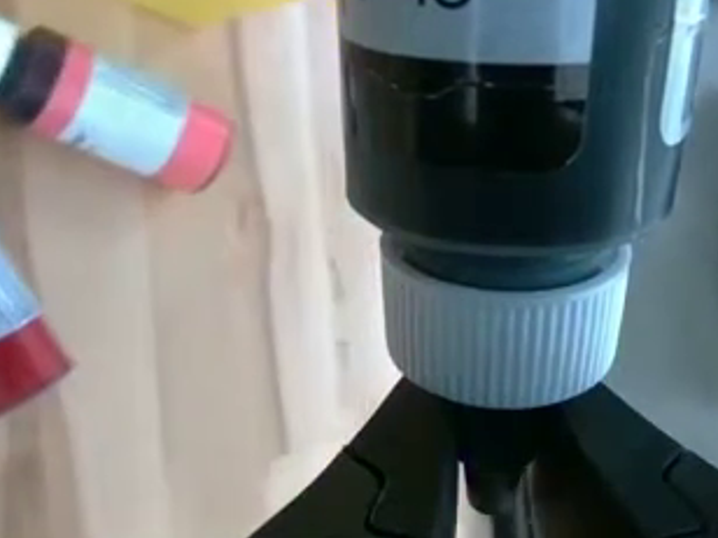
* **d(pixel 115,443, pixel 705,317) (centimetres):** 235.0
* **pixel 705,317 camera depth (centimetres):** 231.9
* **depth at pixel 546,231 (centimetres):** 7.1
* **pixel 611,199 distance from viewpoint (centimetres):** 7.0
